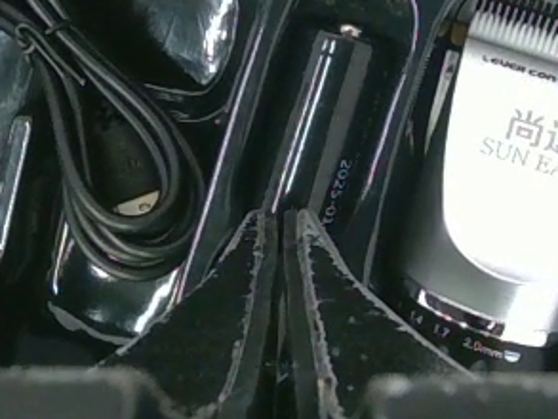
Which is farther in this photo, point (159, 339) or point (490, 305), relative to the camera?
point (490, 305)

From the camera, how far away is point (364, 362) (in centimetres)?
8.1

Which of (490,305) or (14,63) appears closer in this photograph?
(490,305)

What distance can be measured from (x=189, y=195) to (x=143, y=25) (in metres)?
0.045

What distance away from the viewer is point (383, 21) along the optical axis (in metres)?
0.142

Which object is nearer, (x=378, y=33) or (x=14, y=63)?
(x=378, y=33)

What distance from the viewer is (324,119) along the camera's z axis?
147 millimetres

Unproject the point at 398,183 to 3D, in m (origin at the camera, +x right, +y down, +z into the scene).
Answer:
(0.022, -0.005, 0.151)

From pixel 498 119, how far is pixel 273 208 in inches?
1.75

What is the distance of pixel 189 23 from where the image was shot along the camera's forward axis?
19.0cm

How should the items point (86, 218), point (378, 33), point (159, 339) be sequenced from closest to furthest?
point (159, 339) → point (378, 33) → point (86, 218)

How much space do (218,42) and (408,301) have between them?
0.251ft

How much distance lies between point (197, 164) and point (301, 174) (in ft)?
0.107

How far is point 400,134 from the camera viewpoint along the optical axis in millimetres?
147

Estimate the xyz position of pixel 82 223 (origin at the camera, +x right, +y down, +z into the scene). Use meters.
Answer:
(-0.041, 0.003, 0.173)

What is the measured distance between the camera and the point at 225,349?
85 mm

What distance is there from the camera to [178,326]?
0.092 metres

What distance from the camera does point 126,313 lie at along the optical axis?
0.610 ft

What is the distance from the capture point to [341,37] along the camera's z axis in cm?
14.3

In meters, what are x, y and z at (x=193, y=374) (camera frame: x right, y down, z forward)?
(-0.008, 0.015, 0.078)

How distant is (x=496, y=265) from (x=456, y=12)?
47 millimetres

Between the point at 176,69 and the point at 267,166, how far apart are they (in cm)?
5.3

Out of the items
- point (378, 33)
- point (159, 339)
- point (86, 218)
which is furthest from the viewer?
point (86, 218)
